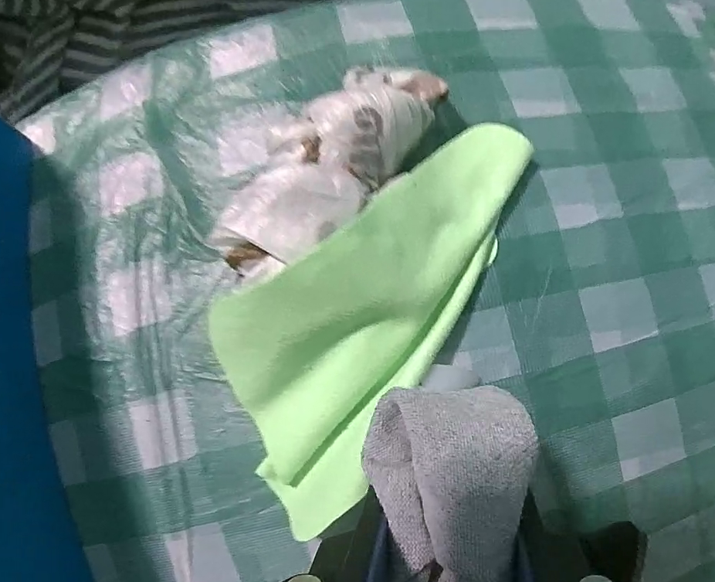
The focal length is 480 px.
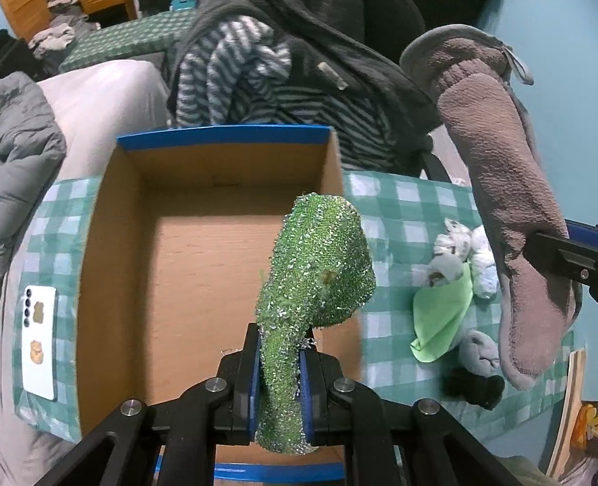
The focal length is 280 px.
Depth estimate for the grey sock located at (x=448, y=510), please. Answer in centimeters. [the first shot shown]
8.7 cm
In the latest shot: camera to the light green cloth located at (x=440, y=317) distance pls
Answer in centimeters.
30.3 cm
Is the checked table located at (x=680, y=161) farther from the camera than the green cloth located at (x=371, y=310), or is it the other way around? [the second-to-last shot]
The checked table
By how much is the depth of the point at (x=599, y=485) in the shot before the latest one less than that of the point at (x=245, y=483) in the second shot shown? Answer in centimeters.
5.0 cm
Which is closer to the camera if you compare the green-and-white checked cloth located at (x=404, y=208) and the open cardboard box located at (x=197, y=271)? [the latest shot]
The open cardboard box
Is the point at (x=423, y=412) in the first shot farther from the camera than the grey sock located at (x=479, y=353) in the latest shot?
Nope
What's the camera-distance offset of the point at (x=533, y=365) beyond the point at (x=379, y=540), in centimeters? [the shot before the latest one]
9.7 cm
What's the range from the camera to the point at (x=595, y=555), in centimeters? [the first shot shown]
13.6 cm
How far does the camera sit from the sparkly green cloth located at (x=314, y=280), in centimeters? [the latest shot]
9.8 cm
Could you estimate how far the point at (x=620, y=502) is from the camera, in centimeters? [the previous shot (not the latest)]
16.9 cm
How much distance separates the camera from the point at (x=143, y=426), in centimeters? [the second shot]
5.5 cm
